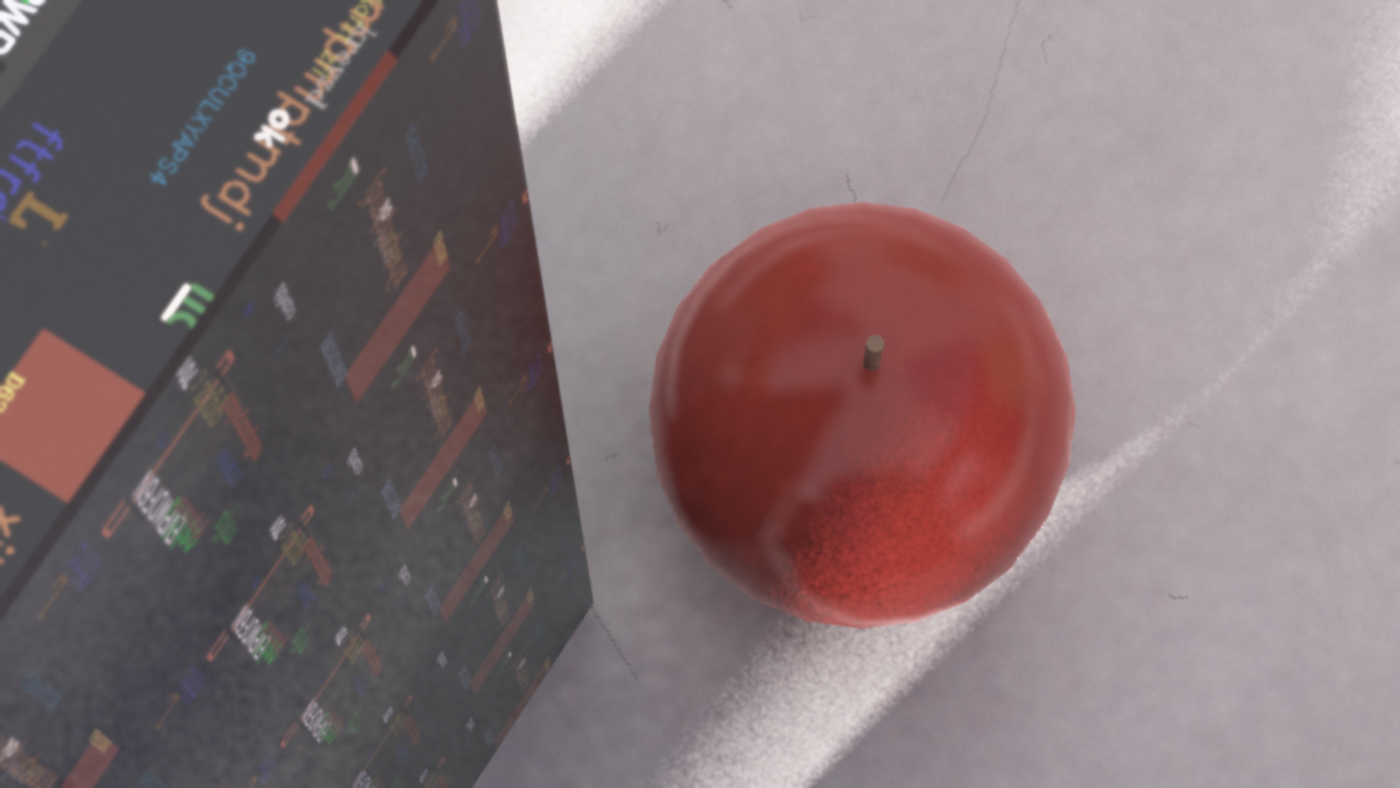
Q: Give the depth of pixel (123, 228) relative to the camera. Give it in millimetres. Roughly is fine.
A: 238 mm
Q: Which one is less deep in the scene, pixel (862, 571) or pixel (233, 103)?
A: pixel (233, 103)
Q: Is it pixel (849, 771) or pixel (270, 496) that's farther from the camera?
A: pixel (849, 771)
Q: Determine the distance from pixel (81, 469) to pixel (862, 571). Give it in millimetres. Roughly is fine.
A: 238 mm
